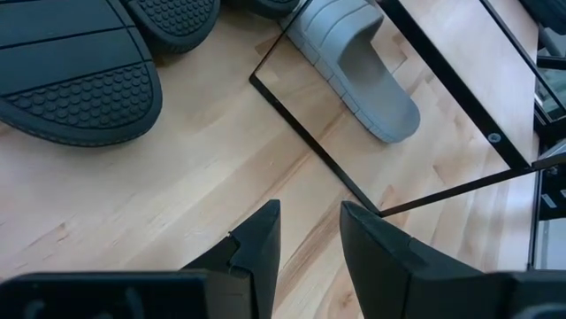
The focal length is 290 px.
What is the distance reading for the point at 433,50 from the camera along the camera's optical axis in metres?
0.191

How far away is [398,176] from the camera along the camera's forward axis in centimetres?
34.5

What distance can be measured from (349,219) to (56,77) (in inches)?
7.17

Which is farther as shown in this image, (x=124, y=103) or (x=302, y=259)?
(x=302, y=259)

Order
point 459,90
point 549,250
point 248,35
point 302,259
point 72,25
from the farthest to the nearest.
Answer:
1. point 549,250
2. point 248,35
3. point 302,259
4. point 459,90
5. point 72,25

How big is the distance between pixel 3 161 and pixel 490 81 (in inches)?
13.28

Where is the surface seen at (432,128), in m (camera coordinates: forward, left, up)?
(0.402, -0.207, 0.047)

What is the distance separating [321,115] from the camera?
0.313 m

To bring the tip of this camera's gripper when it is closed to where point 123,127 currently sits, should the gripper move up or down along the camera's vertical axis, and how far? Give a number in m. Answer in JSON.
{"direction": "up", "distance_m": 0.042}

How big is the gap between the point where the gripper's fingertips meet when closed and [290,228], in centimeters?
13.7

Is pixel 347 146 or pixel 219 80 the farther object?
pixel 347 146

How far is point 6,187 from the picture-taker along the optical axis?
0.171 metres

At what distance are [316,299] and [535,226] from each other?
44.8 cm

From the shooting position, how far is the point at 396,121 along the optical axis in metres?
0.339

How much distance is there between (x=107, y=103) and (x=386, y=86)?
298 millimetres

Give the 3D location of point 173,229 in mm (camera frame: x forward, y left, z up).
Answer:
(202, 79, -47)

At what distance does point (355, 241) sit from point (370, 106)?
26.6cm

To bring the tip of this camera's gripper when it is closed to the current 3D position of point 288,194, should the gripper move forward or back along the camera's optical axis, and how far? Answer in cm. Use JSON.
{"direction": "forward", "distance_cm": 13.9}

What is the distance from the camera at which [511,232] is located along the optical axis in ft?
1.422

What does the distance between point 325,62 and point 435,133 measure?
19.8 centimetres

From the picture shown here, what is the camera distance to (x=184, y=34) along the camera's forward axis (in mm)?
223

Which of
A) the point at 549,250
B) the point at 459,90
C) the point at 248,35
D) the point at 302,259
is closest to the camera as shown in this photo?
the point at 459,90

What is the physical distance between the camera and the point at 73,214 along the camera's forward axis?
0.592 ft

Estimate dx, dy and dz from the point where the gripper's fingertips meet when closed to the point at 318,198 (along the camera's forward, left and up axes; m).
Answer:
(0.152, -0.020, -0.013)

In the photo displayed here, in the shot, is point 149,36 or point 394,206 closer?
point 149,36

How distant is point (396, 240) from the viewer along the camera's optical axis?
72mm

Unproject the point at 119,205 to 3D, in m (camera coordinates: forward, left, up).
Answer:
(0.193, 0.113, -0.029)
